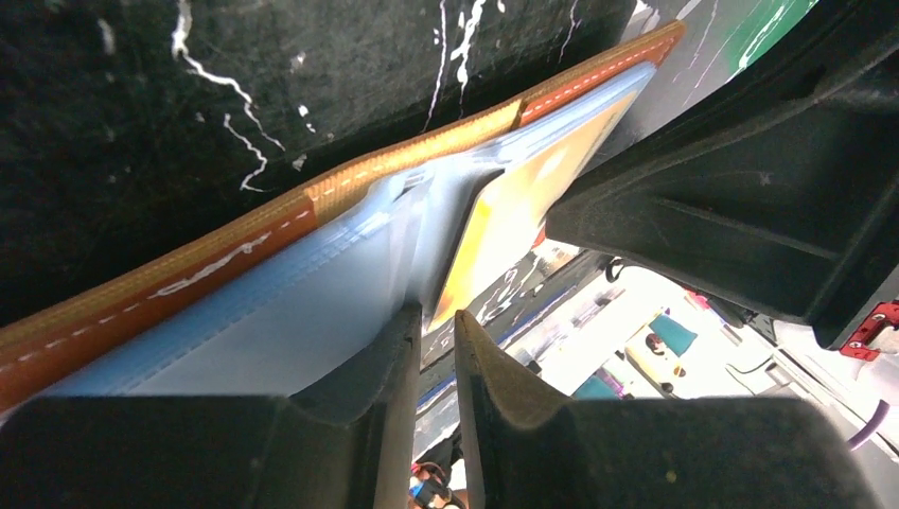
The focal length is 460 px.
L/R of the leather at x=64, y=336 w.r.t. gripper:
Left.
